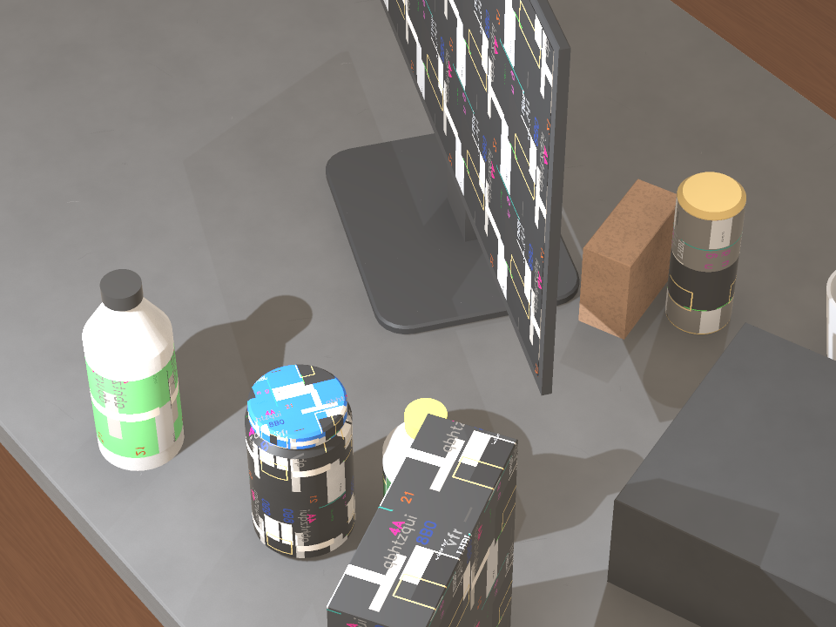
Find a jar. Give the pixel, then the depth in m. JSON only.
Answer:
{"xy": [300, 461], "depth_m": 1.660}

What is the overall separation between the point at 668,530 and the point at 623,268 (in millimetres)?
267

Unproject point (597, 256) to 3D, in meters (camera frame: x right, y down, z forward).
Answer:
(0.139, -0.044, 1.850)

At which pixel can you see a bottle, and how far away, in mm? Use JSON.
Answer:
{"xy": [132, 376], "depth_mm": 1729}

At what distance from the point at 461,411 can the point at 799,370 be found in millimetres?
267

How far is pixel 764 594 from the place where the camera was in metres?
1.637

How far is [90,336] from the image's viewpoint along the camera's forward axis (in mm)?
1729

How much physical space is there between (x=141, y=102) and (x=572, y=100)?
37.9 cm

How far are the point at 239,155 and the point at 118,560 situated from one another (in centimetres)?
44.0

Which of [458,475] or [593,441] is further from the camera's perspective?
[593,441]

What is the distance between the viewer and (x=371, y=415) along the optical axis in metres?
1.842

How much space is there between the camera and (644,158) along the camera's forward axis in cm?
204.6

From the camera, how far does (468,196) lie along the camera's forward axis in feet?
6.113

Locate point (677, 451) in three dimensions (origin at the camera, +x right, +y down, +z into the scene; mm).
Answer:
(184, 98, 1693)

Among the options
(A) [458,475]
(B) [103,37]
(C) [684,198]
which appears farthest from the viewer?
(B) [103,37]

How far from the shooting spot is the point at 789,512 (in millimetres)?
1654

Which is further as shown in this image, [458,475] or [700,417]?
[700,417]

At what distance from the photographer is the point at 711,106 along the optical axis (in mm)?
2092

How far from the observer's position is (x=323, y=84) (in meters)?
2.114
